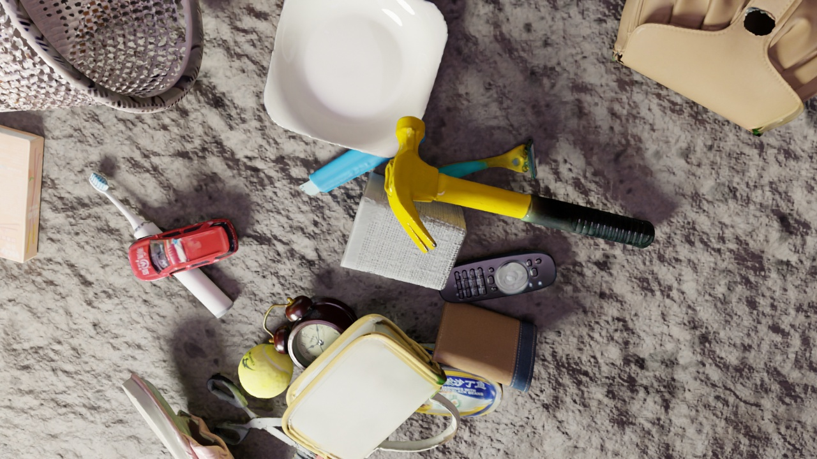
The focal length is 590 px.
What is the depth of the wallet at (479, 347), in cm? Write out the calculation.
Edges: (437, 331), (534, 361)
Actual size ≈ 11.6 cm
Apparent size = √((534 − 437)² + (361 − 331)²) = 102 px
Depth = focal length × actual size ÷ apparent size = 590 × 11.6 ÷ 102 = 67.1 cm
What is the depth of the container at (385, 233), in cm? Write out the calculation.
Edges: (354, 218), (458, 253)
Actual size ≈ 11.9 cm
Apparent size = √((458 − 354)² + (253 − 218)²) = 110 px
Depth = focal length × actual size ÷ apparent size = 590 × 11.9 ÷ 110 = 63.8 cm
